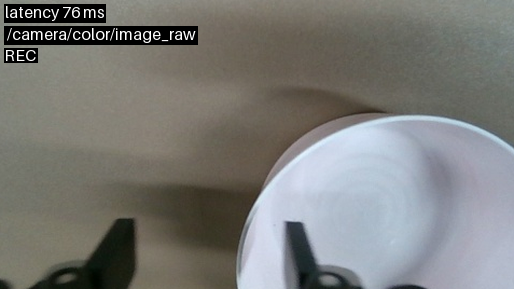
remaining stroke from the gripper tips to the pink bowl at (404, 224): 3.2 cm
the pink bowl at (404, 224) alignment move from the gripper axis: 9.0 cm right, 0.0 cm up
